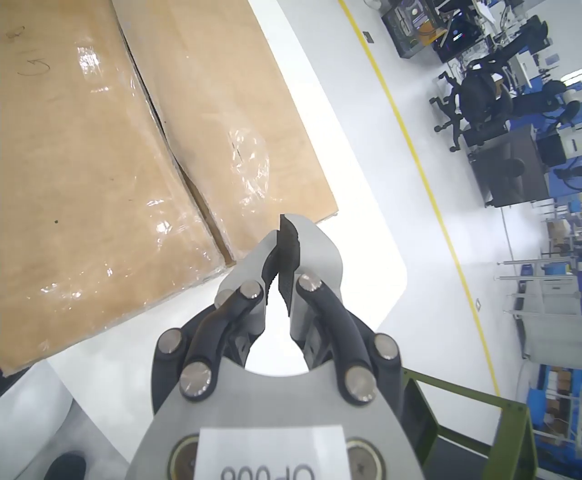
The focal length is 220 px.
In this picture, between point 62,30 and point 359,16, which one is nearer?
point 62,30

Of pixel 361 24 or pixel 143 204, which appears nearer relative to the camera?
pixel 143 204

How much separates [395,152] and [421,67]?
1540 mm

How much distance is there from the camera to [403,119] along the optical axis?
192.4 cm

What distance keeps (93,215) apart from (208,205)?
0.202ft

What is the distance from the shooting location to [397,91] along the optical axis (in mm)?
1931

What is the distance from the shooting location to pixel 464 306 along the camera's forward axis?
207.0cm

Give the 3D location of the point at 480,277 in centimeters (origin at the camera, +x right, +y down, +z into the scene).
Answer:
(234.0, 49.3, 237.0)

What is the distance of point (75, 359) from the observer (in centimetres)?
22.0

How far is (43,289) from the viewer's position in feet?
0.335

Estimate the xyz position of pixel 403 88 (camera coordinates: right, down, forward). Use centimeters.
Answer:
(120.7, -143.3, 200.7)

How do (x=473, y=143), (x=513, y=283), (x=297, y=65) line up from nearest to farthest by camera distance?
(x=297, y=65)
(x=473, y=143)
(x=513, y=283)

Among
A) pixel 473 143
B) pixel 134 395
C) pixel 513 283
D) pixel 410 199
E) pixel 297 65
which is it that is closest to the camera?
pixel 134 395

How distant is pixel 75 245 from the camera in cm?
11.1

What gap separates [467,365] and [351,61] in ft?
9.761

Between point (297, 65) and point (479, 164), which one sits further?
point (479, 164)

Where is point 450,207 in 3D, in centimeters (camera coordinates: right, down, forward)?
(179.2, -28.1, 218.1)

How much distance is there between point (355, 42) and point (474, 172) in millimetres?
2339

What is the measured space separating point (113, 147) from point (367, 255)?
456mm

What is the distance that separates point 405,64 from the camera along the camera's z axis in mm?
2122

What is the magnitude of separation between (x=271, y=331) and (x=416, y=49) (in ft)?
9.781

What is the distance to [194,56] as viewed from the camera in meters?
0.158

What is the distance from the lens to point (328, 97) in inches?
56.32
